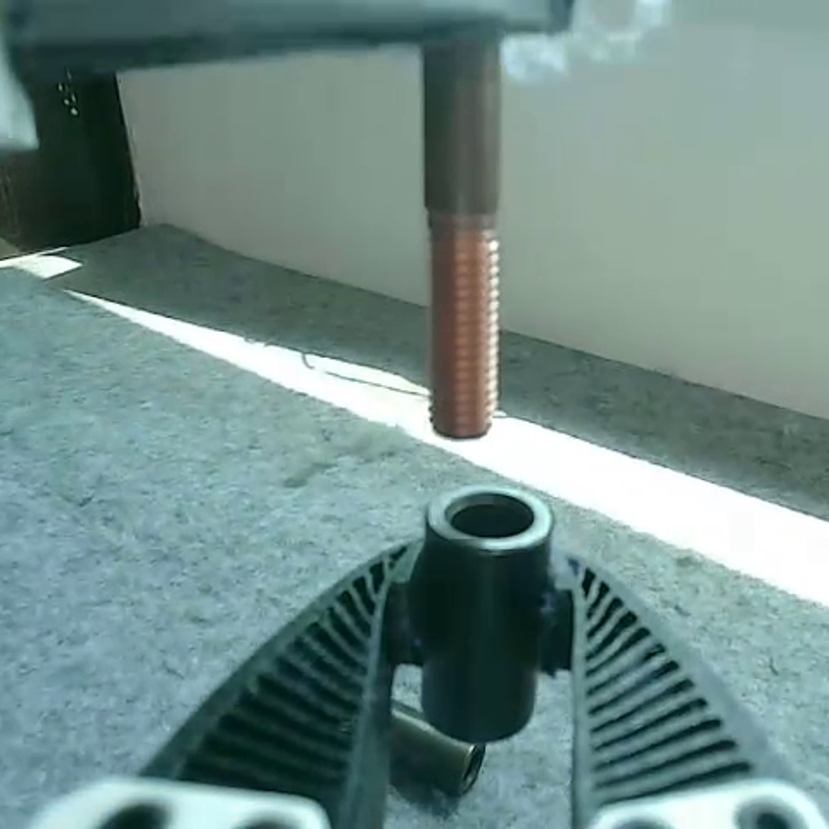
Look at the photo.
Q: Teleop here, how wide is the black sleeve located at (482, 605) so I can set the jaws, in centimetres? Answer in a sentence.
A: A gripper closing on the black sleeve located at (482, 605) needs an opening of about 2.1 cm.
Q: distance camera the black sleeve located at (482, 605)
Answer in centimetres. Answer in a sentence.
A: The camera sees the black sleeve located at (482, 605) at a depth of 10.8 cm.
